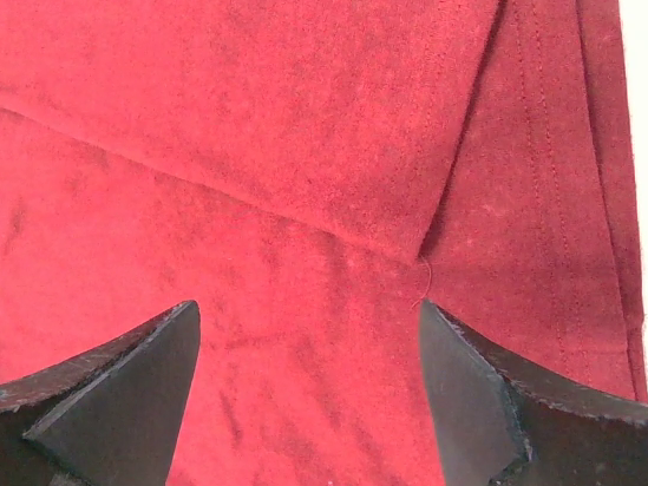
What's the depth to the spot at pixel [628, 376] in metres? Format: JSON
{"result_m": 0.174}
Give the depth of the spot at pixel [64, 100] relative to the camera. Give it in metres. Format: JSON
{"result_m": 0.269}
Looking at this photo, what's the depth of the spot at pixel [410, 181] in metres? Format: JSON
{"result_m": 0.195}
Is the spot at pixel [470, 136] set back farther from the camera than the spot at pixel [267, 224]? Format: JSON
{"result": false}
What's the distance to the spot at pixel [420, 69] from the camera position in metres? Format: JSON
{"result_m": 0.185}
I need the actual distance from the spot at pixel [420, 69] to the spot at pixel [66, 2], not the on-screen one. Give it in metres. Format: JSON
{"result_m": 0.202}
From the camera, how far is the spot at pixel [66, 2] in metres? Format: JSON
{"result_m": 0.254}
